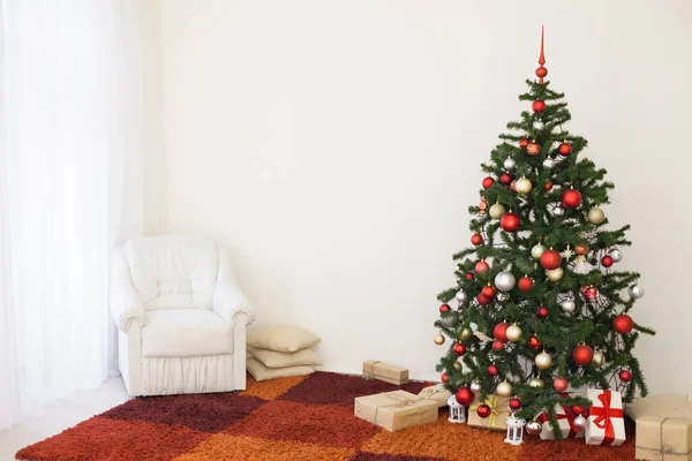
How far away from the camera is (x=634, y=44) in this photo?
417 centimetres

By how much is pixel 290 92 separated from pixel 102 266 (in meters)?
1.63

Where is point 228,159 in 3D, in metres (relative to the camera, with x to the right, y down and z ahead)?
(-0.80, -0.48, 5.02)

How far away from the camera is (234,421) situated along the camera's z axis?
12.0ft

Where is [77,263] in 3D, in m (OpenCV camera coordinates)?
(-1.56, 0.19, 4.27)

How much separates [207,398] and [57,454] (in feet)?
3.35

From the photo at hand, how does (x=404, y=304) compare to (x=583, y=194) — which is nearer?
(x=583, y=194)

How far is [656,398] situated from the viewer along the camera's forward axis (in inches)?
141

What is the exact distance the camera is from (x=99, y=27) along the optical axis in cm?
444

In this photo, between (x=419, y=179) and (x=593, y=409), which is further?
(x=419, y=179)

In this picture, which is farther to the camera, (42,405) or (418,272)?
(418,272)

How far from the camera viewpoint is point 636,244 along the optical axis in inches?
165

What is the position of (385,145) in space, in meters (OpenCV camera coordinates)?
(0.25, -0.54, 4.66)

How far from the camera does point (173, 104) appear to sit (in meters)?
5.11

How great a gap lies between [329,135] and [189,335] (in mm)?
1601

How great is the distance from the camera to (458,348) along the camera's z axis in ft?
11.8

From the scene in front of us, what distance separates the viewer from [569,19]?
4.26 m

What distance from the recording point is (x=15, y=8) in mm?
3746

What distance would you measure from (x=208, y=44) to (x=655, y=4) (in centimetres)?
283

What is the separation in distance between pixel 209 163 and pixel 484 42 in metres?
2.00

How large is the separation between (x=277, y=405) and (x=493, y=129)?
2.05 meters
